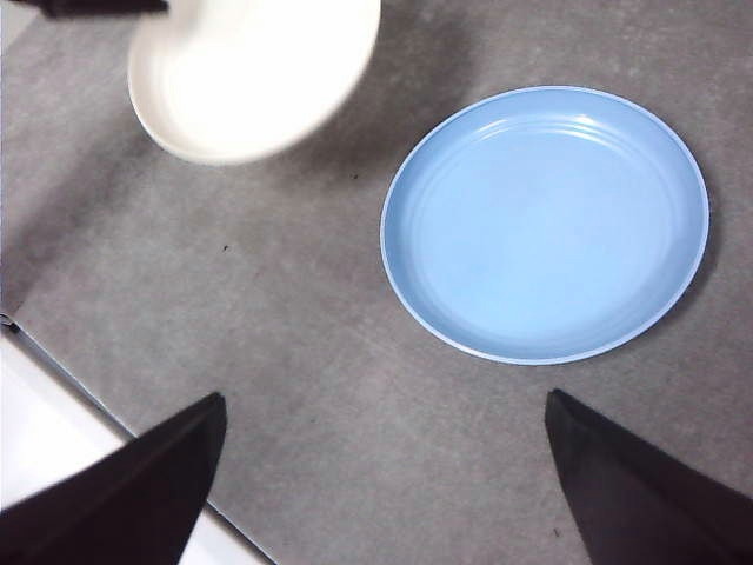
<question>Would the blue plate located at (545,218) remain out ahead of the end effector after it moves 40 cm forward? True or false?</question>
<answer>false</answer>
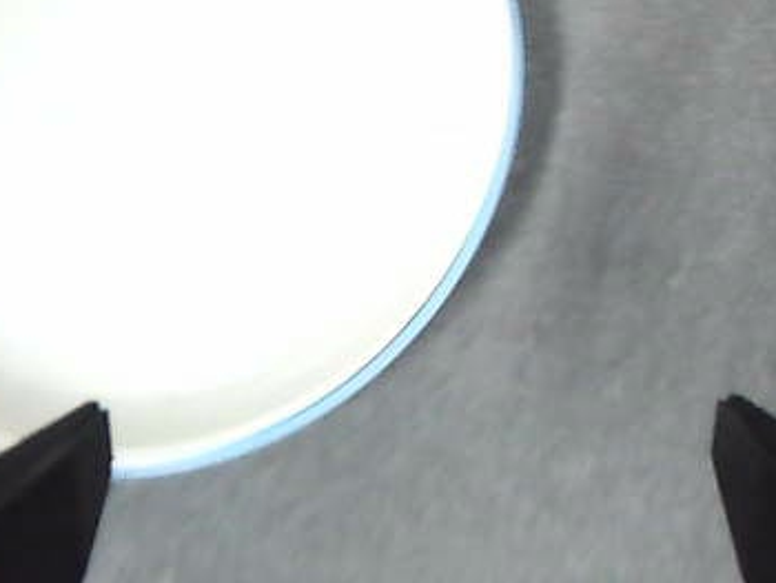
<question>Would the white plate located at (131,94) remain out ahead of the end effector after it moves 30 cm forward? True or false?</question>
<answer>false</answer>
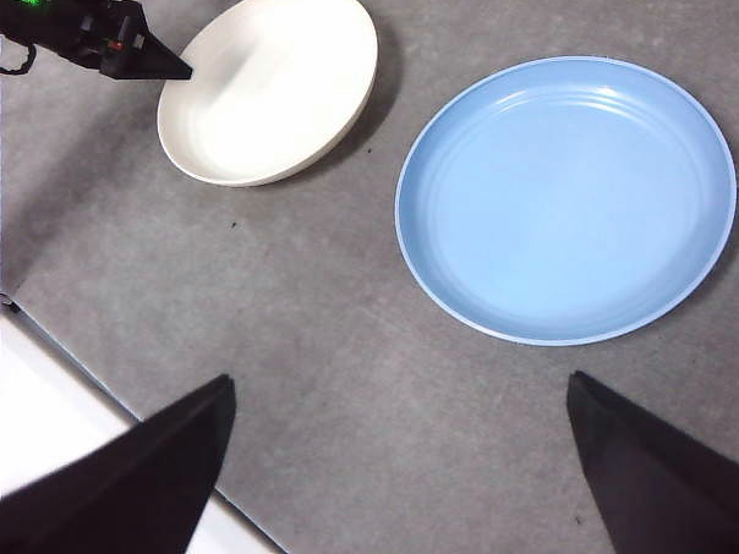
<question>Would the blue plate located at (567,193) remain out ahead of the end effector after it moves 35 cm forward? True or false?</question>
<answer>false</answer>
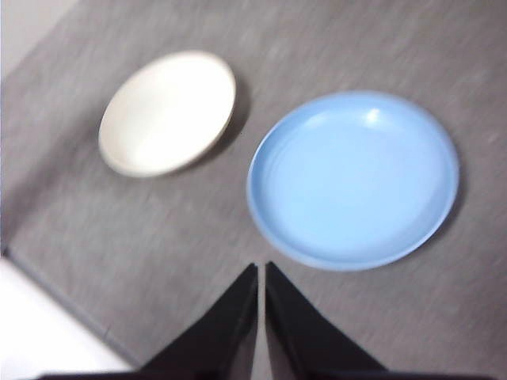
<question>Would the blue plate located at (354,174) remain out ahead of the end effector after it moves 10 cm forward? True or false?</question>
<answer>true</answer>
